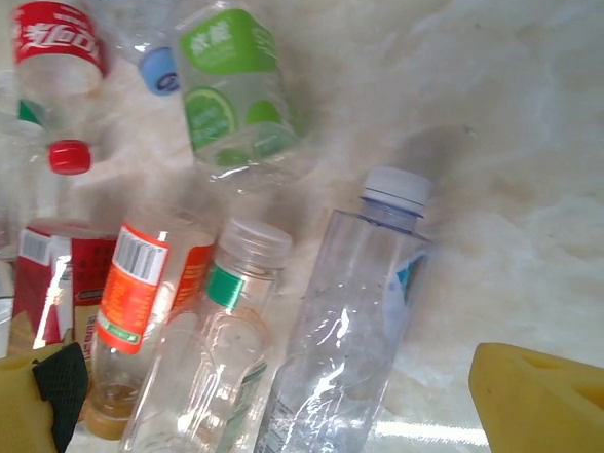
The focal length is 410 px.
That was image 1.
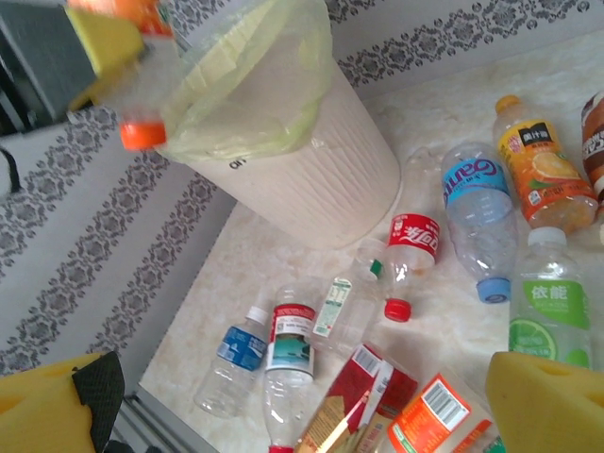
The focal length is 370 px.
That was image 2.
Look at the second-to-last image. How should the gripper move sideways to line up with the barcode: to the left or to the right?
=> left
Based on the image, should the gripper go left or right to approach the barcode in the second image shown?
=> right
